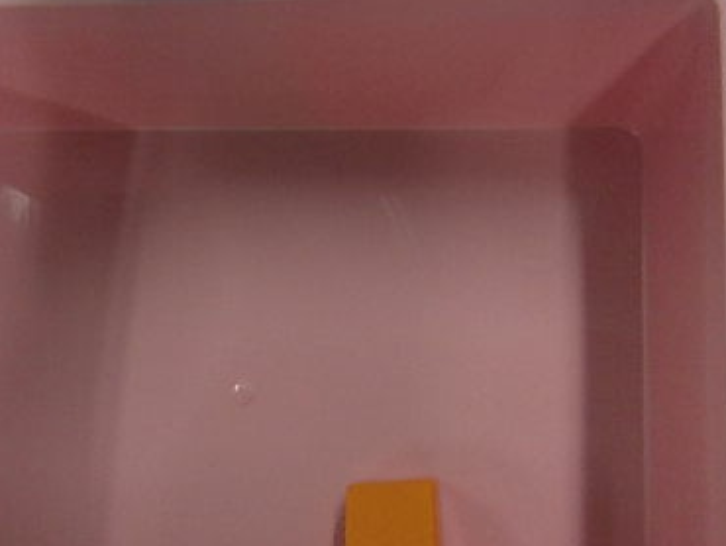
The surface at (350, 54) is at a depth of 312 mm.
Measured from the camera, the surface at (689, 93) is 286 mm away.
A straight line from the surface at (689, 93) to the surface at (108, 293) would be 236 mm long.
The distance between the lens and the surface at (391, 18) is 287 mm.
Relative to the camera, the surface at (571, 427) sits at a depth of 337 mm.
